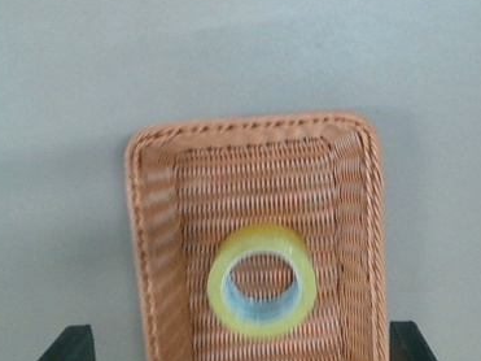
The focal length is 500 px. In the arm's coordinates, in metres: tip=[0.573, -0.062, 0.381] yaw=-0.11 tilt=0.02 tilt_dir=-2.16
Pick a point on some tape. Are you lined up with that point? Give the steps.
Tape: pixel (250, 316)
Spot straight below the gripper: (264, 158)
Gap right in the image ≈ -0.018 m
Gap up in the image ≈ -0.165 m
Image right, in the arm's axes = (cos(yaw), sin(yaw)) = (cos(-0.11), sin(-0.11)) = (0.994, -0.110)
Image up, in the arm's axes = (-sin(yaw), cos(yaw)) = (0.110, 0.994)
Move = gap right × image right + gap up × image up = -0.018 × (0.994, -0.110) + (-0.165) × (0.110, 0.994) = (-0.036, -0.162) m
Goal = tip + move = (0.573, -0.062) + (-0.036, -0.162) = (0.537, -0.224) m
Length of the move = √((-0.036)² + (-0.162)²) = 0.166 m
Lined up (within 0.02 m)? 0.166 ≥ 0.02, so no
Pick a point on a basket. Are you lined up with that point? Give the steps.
Basket: pixel (204, 179)
Spot straight below the gripper: (264, 158)
Gap right in the image ≈ -0.066 m
Gap up in the image ≈ -0.022 m
Image right, in the arm's axes = (cos(yaw), sin(yaw)) = (cos(-0.11), sin(-0.11)) = (0.994, -0.110)
Image up, in the arm's axes = (-sin(yaw), cos(yaw)) = (0.110, 0.994)
Move = gap right × image right + gap up × image up = -0.066 × (0.994, -0.110) + (-0.022) × (0.110, 0.994) = (-0.068, -0.015) m
Goal = tip + move = (0.573, -0.062) + (-0.068, -0.015) = (0.505, -0.077) m
Length of the move = √((-0.068)² + (-0.015)²) = 0.070 m
Lined up (within 0.02 m)? 0.070 ≥ 0.02, so no
